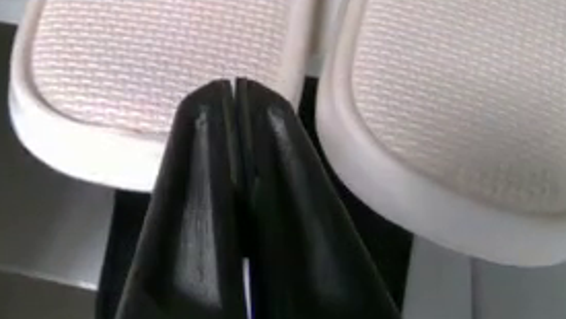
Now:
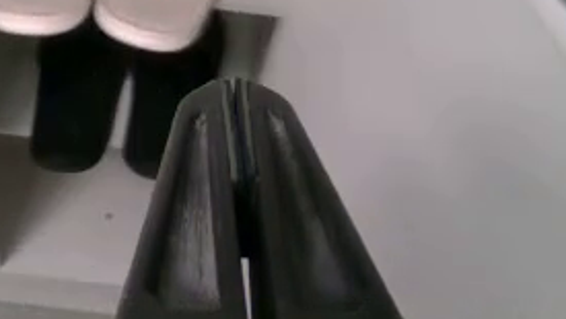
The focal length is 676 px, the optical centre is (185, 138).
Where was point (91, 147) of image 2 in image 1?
hidden
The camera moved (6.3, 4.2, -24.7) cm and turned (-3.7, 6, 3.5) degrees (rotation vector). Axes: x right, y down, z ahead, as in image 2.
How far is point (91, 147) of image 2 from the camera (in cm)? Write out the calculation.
Match in image 1: hidden, so can't triangulate
Depth by eye ≈ 64.9 cm
